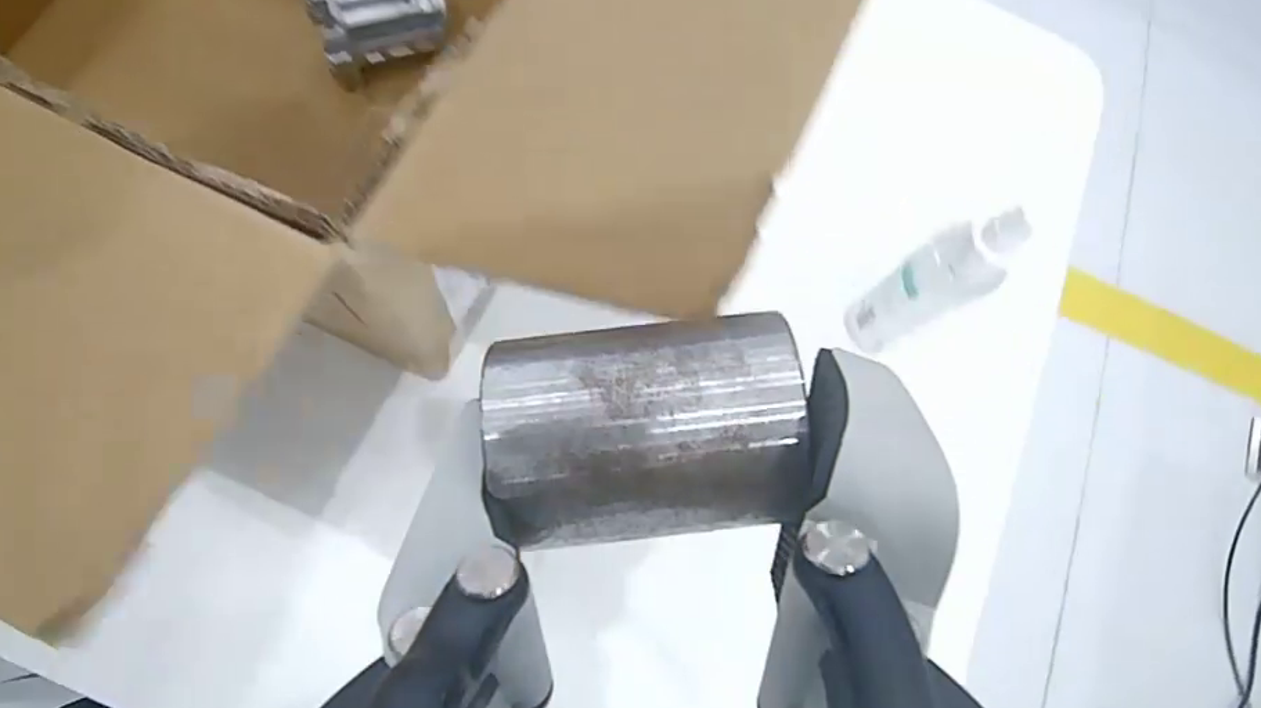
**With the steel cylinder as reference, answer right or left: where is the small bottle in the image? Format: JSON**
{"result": "right"}

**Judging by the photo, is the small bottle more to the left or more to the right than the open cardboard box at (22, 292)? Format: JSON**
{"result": "right"}

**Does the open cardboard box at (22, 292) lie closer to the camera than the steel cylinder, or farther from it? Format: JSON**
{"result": "farther"}

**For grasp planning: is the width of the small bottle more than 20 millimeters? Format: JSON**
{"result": true}

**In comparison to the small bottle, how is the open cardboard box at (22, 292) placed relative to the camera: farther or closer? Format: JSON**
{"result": "closer"}

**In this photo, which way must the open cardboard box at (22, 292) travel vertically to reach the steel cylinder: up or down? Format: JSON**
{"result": "down"}

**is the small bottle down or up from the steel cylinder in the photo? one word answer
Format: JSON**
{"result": "up"}

